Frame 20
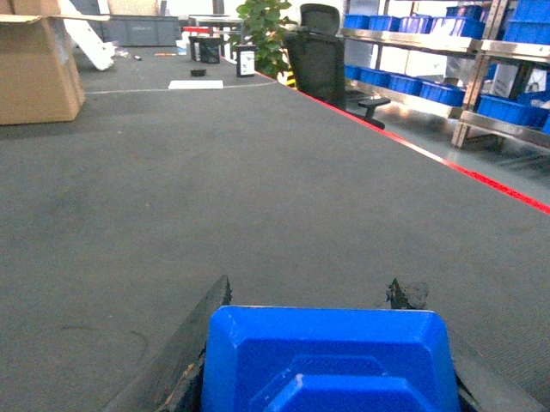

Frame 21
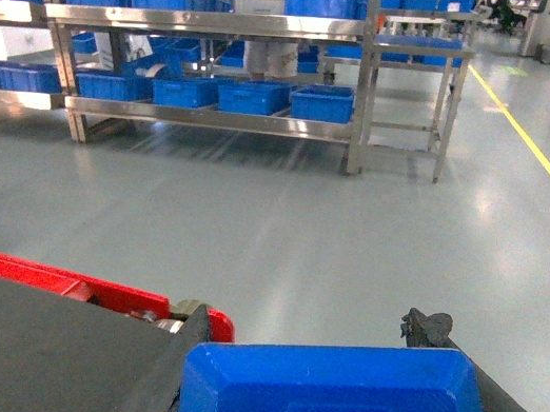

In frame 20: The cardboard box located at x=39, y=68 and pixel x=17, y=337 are 786 millimetres apart.
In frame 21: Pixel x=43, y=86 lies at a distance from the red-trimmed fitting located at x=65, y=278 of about 2908 millimetres.
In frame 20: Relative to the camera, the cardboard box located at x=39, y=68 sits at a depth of 856 millimetres.
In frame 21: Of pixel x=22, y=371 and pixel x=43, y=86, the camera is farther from pixel x=43, y=86.
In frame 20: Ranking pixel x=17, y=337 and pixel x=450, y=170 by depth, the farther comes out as pixel x=450, y=170.
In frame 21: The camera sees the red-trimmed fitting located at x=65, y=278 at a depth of 463 millimetres.
